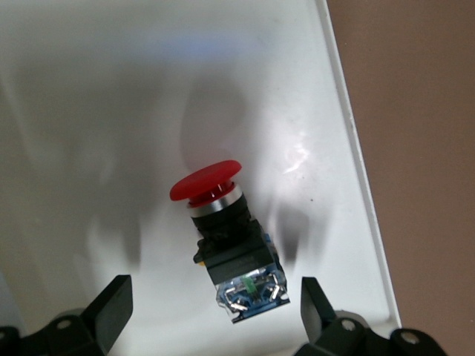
### I'm trying to aim at the button at (223, 230) — tell me the sideways and up/down shift. A rough figure will do.
0.00m right, 0.04m up

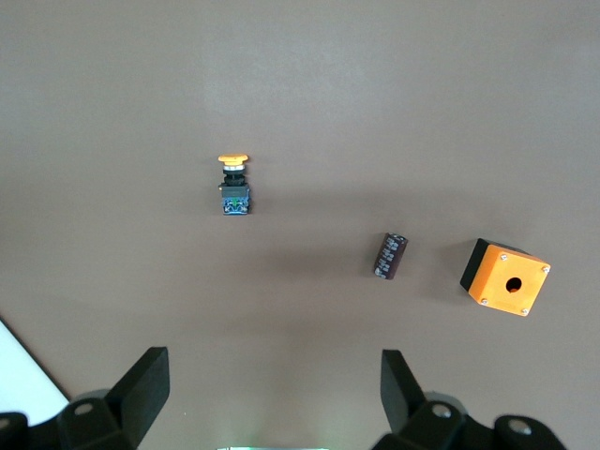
### I'm trying to aim at the yellow-capped button at (235, 183) — tell me the sideways and up/down shift. A rough figure will do.
0.07m left, 0.08m up

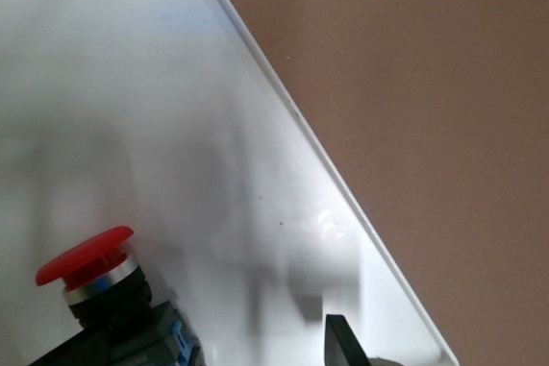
### I'm trying to aim at the button at (112, 286) — tell me the sideways and up/down shift. A rough figure will do.
0.04m left, 0.03m up

